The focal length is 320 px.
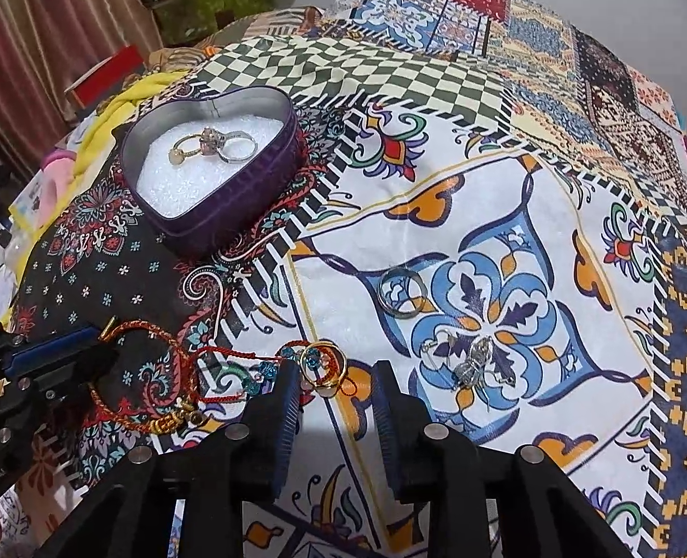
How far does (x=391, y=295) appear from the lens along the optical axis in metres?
0.13

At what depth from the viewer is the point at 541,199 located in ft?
0.43

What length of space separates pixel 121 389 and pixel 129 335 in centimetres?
2.6

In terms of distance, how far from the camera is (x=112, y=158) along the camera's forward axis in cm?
21.4

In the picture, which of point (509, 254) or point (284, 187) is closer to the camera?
point (509, 254)

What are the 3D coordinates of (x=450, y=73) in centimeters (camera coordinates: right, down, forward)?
(7.6, -14.5, 18.3)

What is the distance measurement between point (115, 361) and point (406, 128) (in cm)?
18.3

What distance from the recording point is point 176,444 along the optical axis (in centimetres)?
10.2

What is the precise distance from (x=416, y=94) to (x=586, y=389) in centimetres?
18.0

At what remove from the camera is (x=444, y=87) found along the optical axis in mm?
172

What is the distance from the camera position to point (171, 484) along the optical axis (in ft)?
0.20

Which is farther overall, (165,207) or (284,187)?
(284,187)

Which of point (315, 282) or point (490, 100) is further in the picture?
point (490, 100)

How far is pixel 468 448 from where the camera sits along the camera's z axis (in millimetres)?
68

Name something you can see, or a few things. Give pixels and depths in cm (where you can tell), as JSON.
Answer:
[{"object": "bracelet", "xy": [144, 365]}, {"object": "silver ring", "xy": [401, 293]}, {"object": "gold ring", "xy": [323, 367]}, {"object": "patchwork bedspread", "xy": [575, 168], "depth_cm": 14.2}]

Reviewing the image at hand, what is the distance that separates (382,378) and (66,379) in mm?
131

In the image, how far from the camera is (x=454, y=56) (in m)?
0.34

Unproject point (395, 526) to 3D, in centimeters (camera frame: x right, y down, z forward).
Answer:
(2.0, 8.8, 8.8)
